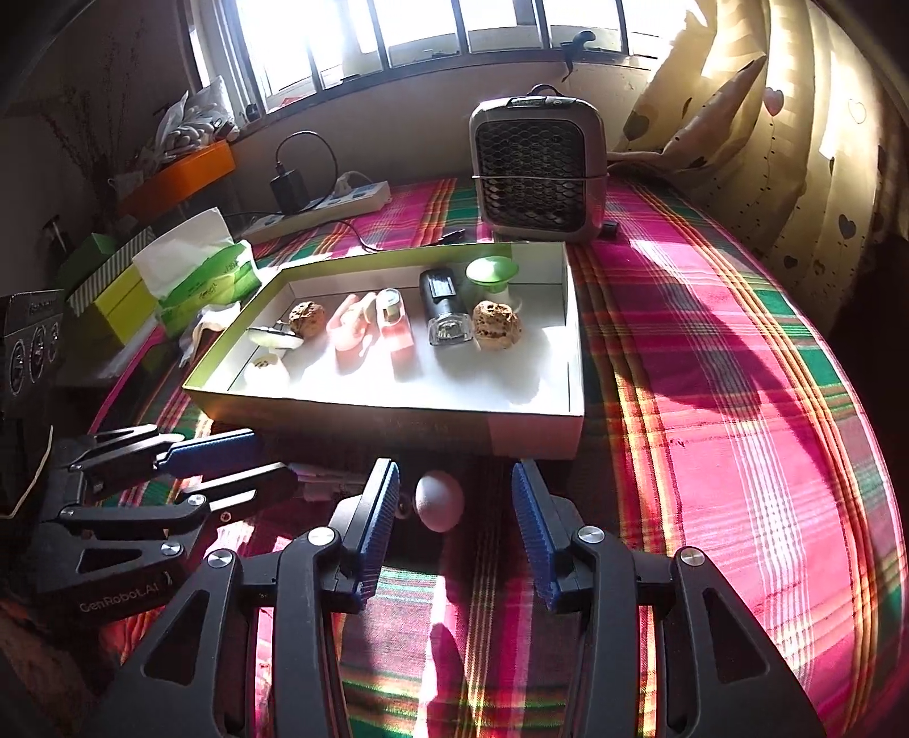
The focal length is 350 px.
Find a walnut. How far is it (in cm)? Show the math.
Position in the image: (497, 326)
Endpoints: (474, 325), (521, 325)
Apparent size = 521 - 474 = 47 px
Physical size ≈ 2.6 cm
Depth = focal length * physical size / apparent size = 350 * 2.6 / 47 = 19.4 cm
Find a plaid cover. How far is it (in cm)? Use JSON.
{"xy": [730, 439], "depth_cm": 13.6}
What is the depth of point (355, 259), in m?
0.261
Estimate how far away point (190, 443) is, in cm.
13.5
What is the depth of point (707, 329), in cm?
18.9
